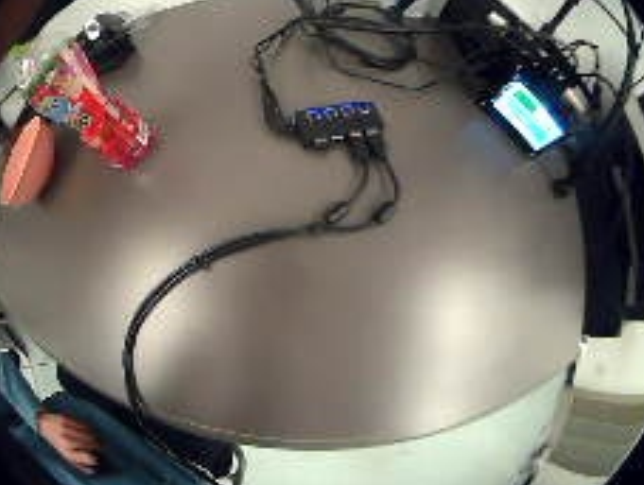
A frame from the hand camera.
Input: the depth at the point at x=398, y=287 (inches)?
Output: 7.7 inches.
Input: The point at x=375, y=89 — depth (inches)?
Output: 9.0 inches.
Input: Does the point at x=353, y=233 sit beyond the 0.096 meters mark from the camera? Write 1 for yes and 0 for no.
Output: 1
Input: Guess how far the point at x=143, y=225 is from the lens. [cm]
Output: 18.7 centimeters.
